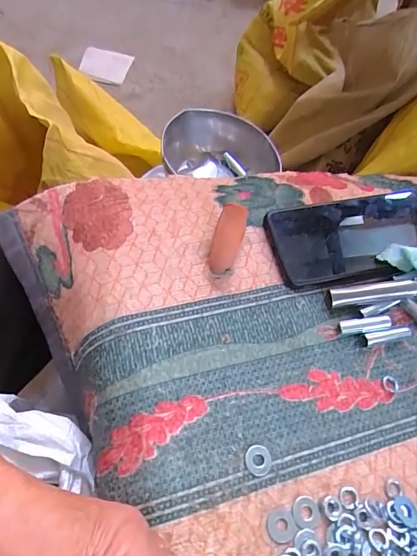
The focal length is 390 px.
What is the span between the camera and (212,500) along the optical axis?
253mm

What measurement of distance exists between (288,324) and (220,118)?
0.904 ft

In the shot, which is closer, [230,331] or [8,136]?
[230,331]

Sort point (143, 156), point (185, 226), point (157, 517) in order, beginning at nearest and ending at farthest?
point (157, 517) < point (185, 226) < point (143, 156)

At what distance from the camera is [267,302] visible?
32.4 cm

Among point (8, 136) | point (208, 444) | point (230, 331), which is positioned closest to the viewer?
point (208, 444)

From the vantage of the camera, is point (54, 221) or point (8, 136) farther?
point (8, 136)

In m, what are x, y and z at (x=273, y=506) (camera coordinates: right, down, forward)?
(0.043, 0.151, 0.259)

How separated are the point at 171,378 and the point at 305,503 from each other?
122 mm

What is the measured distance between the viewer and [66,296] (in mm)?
335

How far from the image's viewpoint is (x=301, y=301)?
32.8 centimetres

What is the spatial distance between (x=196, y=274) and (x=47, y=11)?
1.072 m

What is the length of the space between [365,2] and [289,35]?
262 millimetres

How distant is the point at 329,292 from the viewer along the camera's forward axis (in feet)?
1.082

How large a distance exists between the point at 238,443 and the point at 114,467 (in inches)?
3.36

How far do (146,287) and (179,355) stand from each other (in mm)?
61

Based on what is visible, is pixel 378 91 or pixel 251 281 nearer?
pixel 251 281

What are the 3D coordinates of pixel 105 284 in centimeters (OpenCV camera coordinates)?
(-8.2, 0.5, 31.2)

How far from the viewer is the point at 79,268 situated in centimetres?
32.7

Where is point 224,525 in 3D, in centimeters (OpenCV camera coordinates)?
(1.0, 15.6, 24.7)

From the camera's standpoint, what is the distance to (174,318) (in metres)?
0.306

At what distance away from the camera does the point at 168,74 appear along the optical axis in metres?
1.152

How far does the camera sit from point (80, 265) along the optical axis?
328mm
